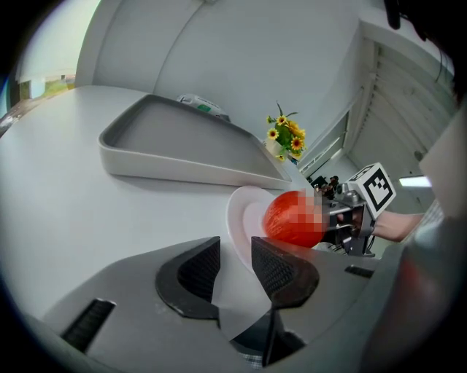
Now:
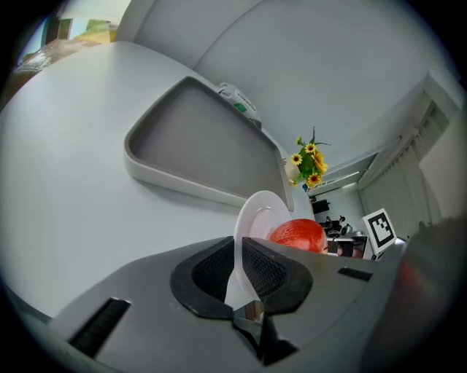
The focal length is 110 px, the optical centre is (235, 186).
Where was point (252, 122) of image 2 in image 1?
[219, 117]
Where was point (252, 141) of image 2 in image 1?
[225, 133]
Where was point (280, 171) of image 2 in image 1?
[264, 153]
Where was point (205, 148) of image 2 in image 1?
[179, 141]
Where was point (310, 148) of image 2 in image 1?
[281, 119]
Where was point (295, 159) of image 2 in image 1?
[272, 134]
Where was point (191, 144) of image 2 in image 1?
[164, 140]
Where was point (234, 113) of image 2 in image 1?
[199, 113]
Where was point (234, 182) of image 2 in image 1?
[218, 164]
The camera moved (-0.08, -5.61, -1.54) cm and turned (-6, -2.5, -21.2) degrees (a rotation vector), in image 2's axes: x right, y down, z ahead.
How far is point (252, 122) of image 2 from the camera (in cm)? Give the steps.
Match in image 1: (219, 117)
Lens distortion: too large to triangulate
Depth ~ 31.5 cm
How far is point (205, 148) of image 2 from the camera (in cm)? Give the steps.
Match in image 1: (179, 141)
Lens distortion: too large to triangulate
Depth ~ 17.2 cm
